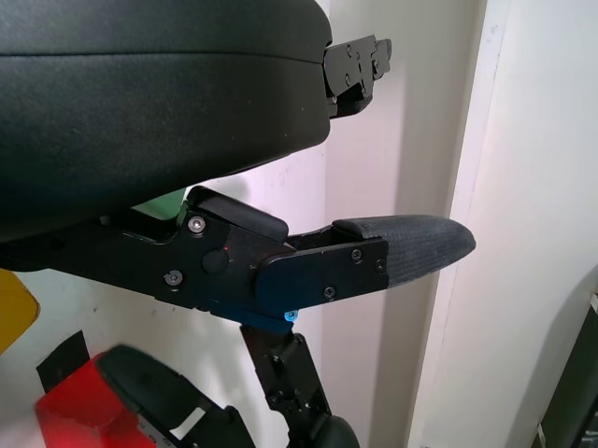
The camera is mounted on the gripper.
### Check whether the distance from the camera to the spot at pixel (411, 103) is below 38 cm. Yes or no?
No

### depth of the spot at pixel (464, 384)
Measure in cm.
75.6

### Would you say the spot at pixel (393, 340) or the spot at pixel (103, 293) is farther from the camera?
spot at pixel (393, 340)

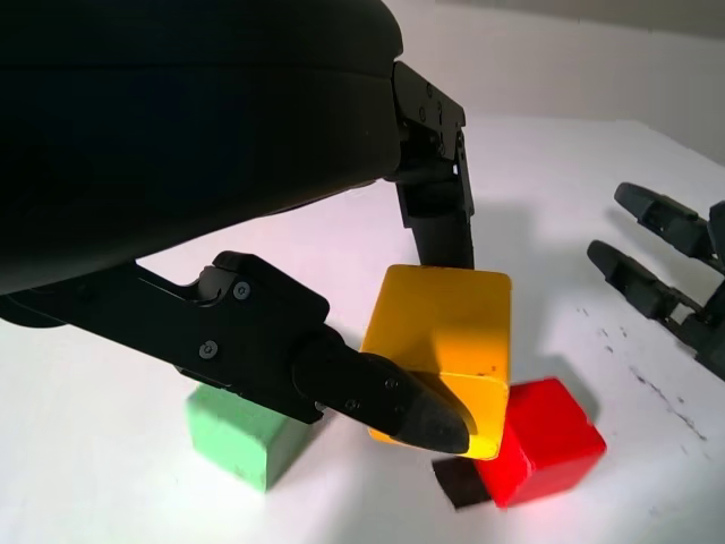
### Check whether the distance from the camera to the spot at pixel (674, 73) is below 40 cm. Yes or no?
No

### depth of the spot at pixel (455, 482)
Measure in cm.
24.5

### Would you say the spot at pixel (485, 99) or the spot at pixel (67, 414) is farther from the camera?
spot at pixel (485, 99)

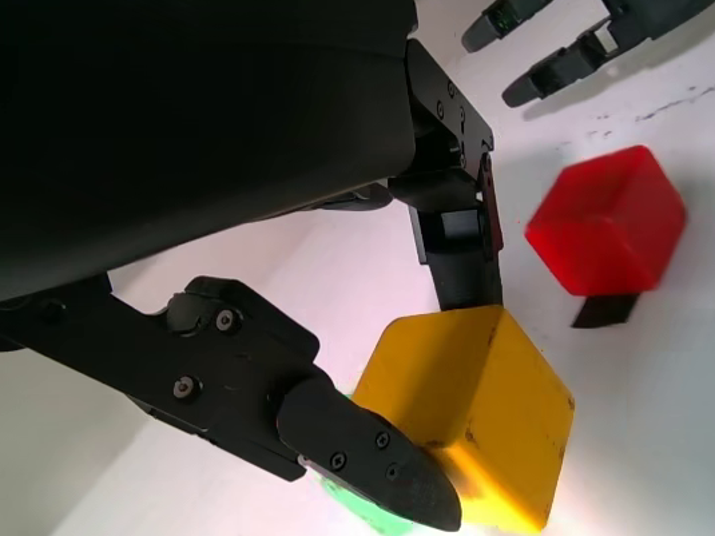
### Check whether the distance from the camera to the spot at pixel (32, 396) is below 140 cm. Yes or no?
Yes

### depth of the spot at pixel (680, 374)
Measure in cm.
19.8

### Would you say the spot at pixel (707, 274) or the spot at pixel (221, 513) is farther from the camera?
spot at pixel (221, 513)

